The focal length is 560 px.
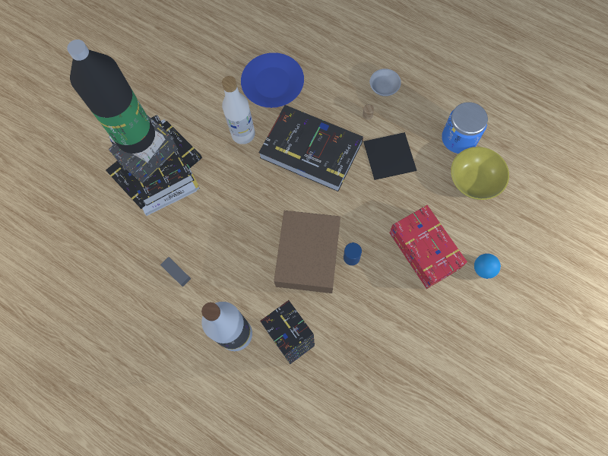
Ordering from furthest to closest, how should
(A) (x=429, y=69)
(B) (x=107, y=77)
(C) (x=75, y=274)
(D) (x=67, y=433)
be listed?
(A) (x=429, y=69), (C) (x=75, y=274), (D) (x=67, y=433), (B) (x=107, y=77)

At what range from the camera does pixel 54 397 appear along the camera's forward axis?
1.22m

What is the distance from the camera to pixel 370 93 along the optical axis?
1.43m

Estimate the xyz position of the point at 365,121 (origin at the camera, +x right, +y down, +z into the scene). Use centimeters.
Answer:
(15.6, -26.7, 140.7)

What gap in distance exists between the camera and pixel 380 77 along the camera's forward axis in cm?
143.7

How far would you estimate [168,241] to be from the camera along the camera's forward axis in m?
1.32

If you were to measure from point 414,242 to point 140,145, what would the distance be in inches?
24.75

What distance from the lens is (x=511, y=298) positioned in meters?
1.26

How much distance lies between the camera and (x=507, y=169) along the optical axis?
1307 mm

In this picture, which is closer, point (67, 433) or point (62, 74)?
point (67, 433)

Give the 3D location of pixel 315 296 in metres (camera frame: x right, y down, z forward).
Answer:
(0.027, 0.155, 1.272)

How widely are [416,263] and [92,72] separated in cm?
75.7

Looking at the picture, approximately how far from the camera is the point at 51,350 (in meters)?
1.25

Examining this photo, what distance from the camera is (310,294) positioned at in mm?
1273

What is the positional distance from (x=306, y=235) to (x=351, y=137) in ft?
0.92

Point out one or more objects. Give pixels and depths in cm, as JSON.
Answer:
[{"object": "bowl", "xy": [385, 82], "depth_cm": 143.6}, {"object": "bottle", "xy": [237, 112], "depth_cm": 125.9}, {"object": "tile", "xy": [390, 156], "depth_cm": 137.2}]

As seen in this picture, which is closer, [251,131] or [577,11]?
[251,131]

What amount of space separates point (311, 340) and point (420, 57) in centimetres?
81.1
